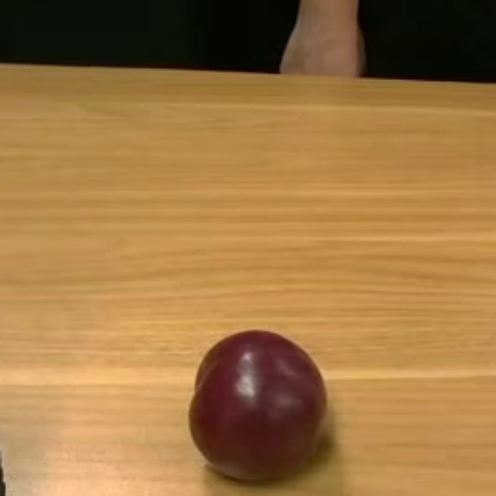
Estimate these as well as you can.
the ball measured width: 2 in
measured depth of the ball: 10 in
